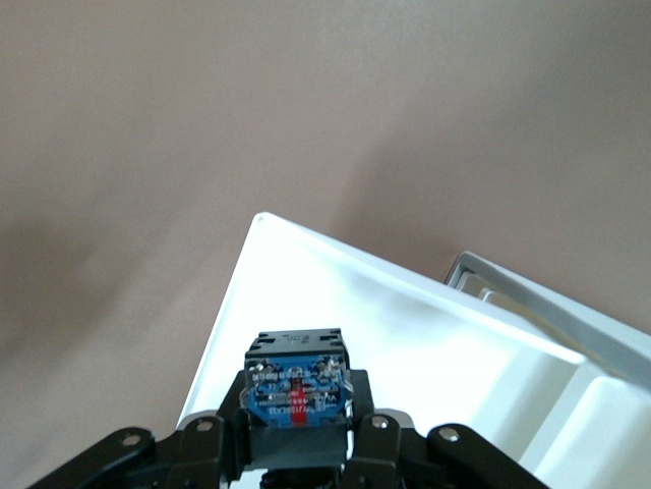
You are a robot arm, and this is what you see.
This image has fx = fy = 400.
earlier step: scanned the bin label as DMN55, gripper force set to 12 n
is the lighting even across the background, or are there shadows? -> uneven, with soft shadows
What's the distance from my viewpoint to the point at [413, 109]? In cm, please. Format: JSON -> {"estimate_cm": 36.3}
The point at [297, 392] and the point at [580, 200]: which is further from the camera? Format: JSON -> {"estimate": "point at [580, 200]"}
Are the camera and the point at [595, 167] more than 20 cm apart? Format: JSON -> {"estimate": true}
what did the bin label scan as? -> DMN55
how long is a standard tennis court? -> a standard tennis court is about 23.8 metres (78 feet) long.
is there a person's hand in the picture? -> no, there's no hand in view.
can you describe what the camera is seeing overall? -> a black gripper with an exposed blue circuit board reaches in from the bottom of the frame. beyond it is a glossy white tray-like object with a greyish rim of something else behind it. the rest is a plain beige-brown surface with soft shadows.
